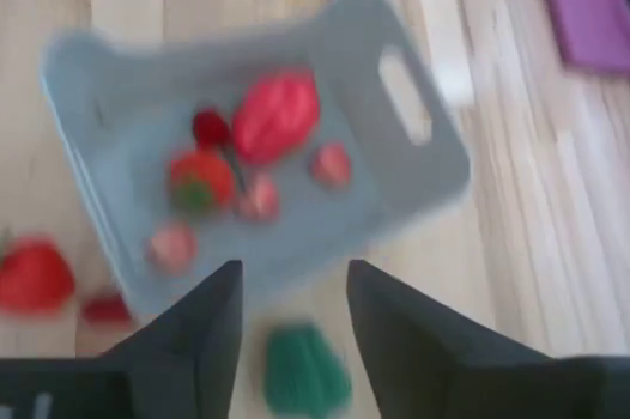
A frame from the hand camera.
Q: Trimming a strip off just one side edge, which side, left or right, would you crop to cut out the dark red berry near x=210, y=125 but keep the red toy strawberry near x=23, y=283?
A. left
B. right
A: B.
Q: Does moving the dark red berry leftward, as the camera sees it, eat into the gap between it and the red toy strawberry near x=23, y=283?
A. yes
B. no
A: A.
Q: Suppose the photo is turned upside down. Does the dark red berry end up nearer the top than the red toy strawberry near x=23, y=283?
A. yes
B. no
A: B.
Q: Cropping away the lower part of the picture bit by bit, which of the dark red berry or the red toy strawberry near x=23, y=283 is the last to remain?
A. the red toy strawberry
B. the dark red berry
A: B.
